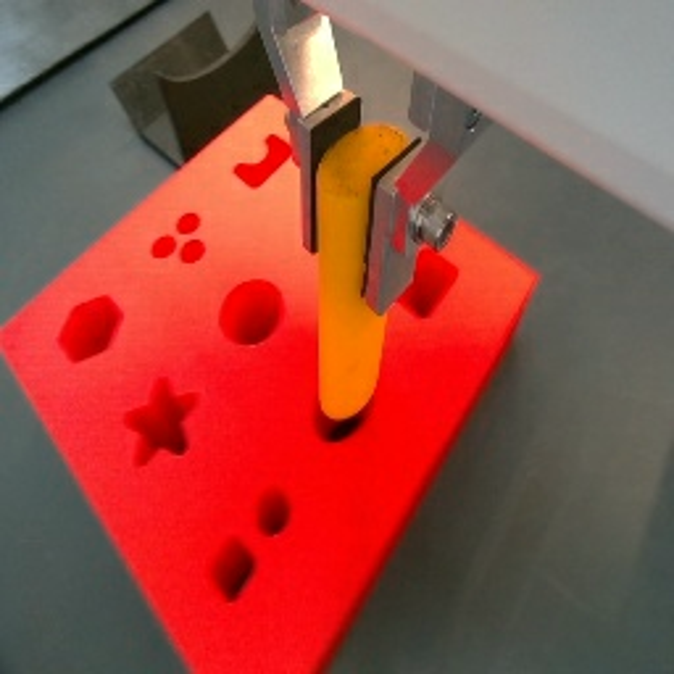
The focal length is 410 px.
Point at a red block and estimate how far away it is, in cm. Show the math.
Pixel: (172, 369)
Endpoints: (62, 274), (418, 503)
Size in the image = √((418 - 62)² + (503 - 274)²) = 423 px
True size ≈ 23.6 cm
Depth = focal length · true size / size in the image = 410 · 23.6 / 423 = 22.9 cm
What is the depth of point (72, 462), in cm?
20.4
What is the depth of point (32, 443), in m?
0.263
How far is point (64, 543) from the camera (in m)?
0.235
